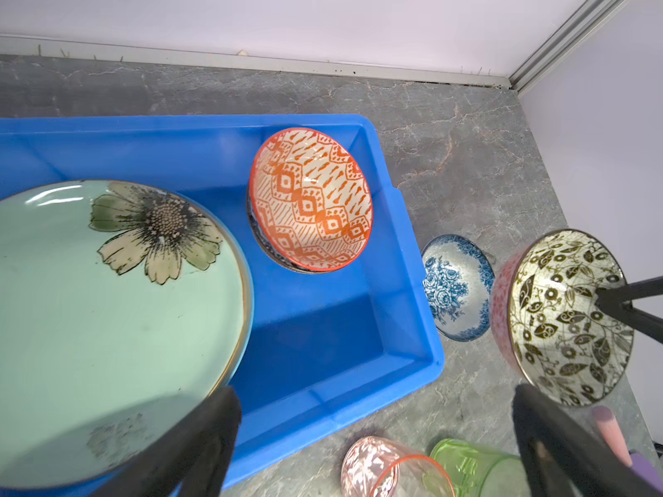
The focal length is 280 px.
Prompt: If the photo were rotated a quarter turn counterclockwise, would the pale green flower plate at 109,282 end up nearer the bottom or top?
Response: bottom

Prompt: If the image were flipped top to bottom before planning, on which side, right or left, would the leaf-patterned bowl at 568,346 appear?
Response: right

